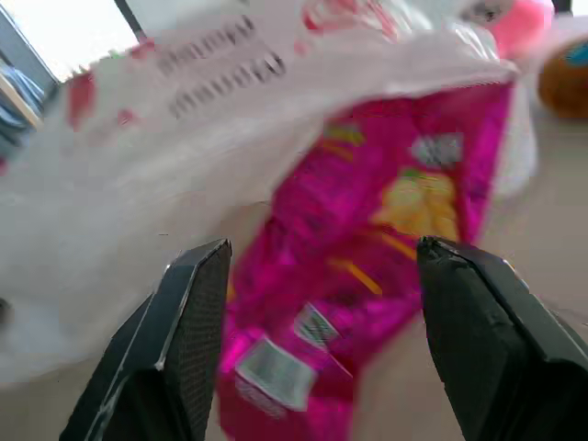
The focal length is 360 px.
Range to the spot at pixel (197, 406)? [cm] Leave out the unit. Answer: 6.8
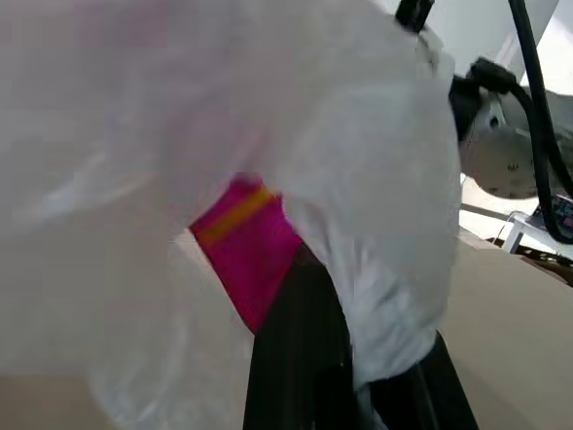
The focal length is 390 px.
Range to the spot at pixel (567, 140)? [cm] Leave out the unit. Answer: 21.0
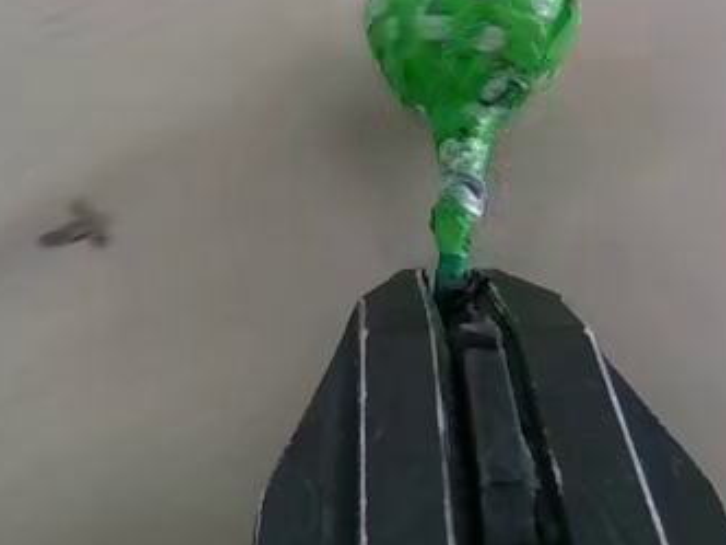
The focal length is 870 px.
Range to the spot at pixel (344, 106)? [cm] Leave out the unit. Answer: 12.0
